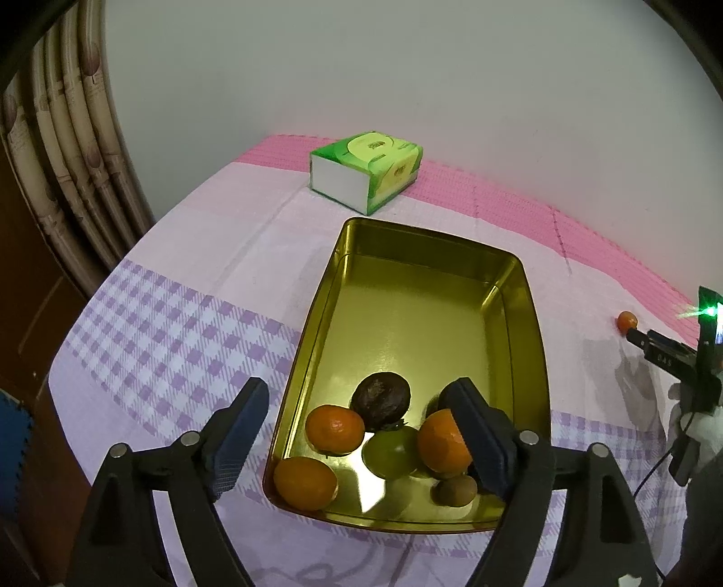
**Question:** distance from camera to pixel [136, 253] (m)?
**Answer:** ~0.263 m

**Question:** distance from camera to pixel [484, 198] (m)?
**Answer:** ~0.382 m

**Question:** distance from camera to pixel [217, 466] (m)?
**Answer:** ~0.062 m

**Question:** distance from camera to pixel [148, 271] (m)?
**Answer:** ~0.248 m

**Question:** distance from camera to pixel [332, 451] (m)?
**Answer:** ~0.153 m

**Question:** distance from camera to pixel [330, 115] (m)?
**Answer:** ~0.423 m

